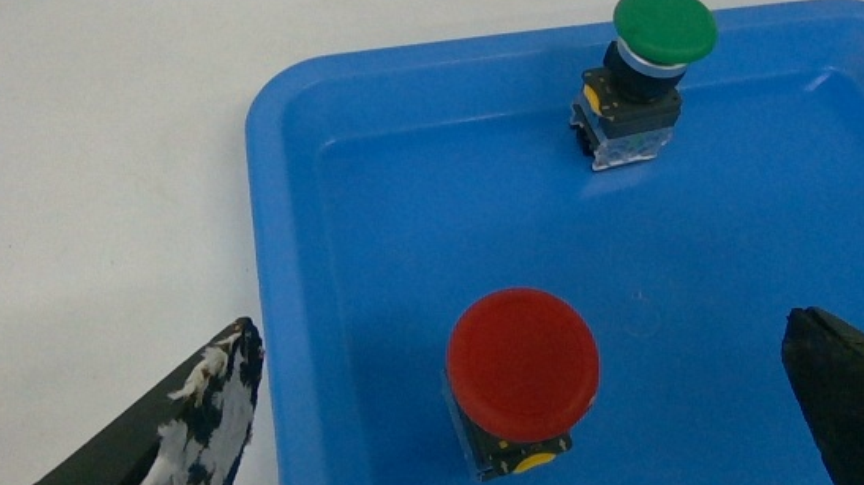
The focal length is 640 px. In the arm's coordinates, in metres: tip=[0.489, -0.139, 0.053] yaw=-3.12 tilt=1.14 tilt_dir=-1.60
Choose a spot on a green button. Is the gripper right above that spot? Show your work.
Green button: pixel (661, 29)
Where the gripper would land: (491, 434)
Error right in the picture: about 0.065 m
Error up in the picture: about 0.139 m
Picture right, in the arm's axes = (cos(yaw), sin(yaw)) = (cos(-3.12), sin(-3.12)) = (-1.000, -0.022)
Picture up, in the arm's axes = (-sin(yaw), cos(yaw)) = (0.022, -1.000)
Move = error right * picture right + error up * picture up = 0.065 * (-1.000, -0.022) + 0.139 * (0.022, -1.000) = (-0.062, -0.140) m
New position = tip + move = (0.489, -0.139) + (-0.062, -0.140) = (0.427, -0.279) m
Distance to move = sqrt((-0.062)^2 + (-0.140)^2) = 0.153 m
Lined up (within 0.02 m)? 0.153 >= 0.02, so no
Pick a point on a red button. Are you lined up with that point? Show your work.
Red button: pixel (523, 362)
Where the gripper would land: (491, 434)
Error right in the picture: about 0.008 m
Error up in the picture: about 0.016 m
Picture right, in the arm's axes = (cos(yaw), sin(yaw)) = (cos(-3.12), sin(-3.12)) = (-1.000, -0.022)
Picture up, in the arm's axes = (-sin(yaw), cos(yaw)) = (0.022, -1.000)
Move = error right * picture right + error up * picture up = 0.008 * (-1.000, -0.022) + 0.016 * (0.022, -1.000) = (-0.008, -0.016) m
New position = tip + move = (0.489, -0.139) + (-0.008, -0.016) = (0.481, -0.155) m
Distance to move = sqrt((-0.008)^2 + (-0.016)^2) = 0.018 m
Lined up (within 0.02 m)? 0.018 < 0.02, so yes
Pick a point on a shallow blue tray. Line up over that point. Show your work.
Shallow blue tray: pixel (349, 274)
Where the gripper would land: (491, 434)
Error right in the picture: about -0.044 m
Error up in the picture: about 0.077 m
Picture right, in the arm's axes = (cos(yaw), sin(yaw)) = (cos(-3.12), sin(-3.12)) = (-1.000, -0.022)
Picture up, in the arm's axes = (-sin(yaw), cos(yaw)) = (0.022, -1.000)
Move = error right * picture right + error up * picture up = -0.044 * (-1.000, -0.022) + 0.077 * (0.022, -1.000) = (0.046, -0.076) m
New position = tip + move = (0.489, -0.139) + (0.046, -0.076) = (0.535, -0.215) m
Distance to move = sqrt(0.046^2 + (-0.076)^2) = 0.089 m
Lined up already (within 0.02 m)? 0.089 >= 0.02, so no
